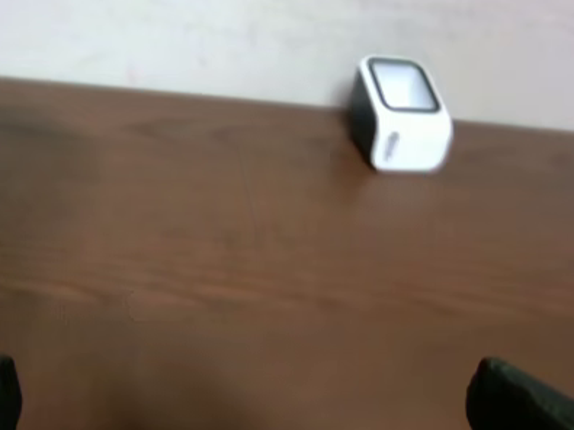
Tell me the distance from the camera to the spot at <548, 395>.
Measured from the camera, the spot at <548, 395> is 7.8 cm away.

Tell me the distance from the camera to the spot at <114, 257>.
Measured from the camera, the spot at <114, 257> is 35.8 cm away.

Tell me the distance from the camera to the spot at <506, 259>.
Measured from the camera, the spot at <506, 259> is 45.5 cm away.

